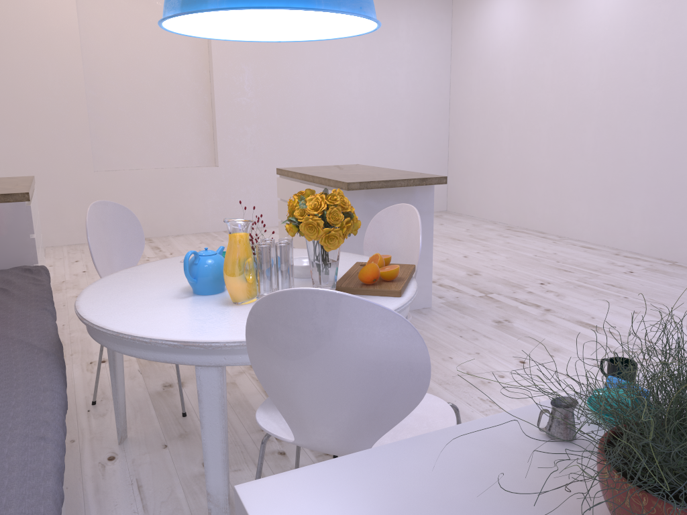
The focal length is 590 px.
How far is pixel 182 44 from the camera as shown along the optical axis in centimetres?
607

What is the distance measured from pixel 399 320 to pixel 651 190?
4.61 metres

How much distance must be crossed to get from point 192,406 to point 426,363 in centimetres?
157

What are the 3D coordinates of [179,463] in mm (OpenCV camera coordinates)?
(-580, 729, 2102)

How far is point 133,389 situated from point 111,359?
0.60 metres

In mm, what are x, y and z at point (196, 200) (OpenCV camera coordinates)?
(-1561, -608, 6308)

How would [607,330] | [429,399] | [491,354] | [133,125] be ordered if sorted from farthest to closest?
1. [133,125]
2. [607,330]
3. [491,354]
4. [429,399]

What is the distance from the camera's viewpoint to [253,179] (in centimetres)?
653

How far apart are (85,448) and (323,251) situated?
121 cm

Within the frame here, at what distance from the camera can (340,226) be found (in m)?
1.81

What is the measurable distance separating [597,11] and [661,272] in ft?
8.01

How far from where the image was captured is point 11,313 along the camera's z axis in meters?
2.22

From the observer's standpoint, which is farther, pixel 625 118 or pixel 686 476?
pixel 625 118

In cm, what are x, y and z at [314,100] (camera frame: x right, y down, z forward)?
(-33, -175, 665)

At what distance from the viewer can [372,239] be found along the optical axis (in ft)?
8.40

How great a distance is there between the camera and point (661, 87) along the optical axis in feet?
15.9

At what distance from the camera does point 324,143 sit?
22.3ft

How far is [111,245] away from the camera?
2.69 m

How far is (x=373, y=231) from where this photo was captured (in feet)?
8.38

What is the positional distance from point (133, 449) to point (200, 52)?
4.93 metres

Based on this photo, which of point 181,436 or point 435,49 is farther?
point 435,49

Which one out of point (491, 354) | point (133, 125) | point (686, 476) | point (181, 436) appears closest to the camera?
point (686, 476)

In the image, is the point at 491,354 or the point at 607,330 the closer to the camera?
the point at 491,354
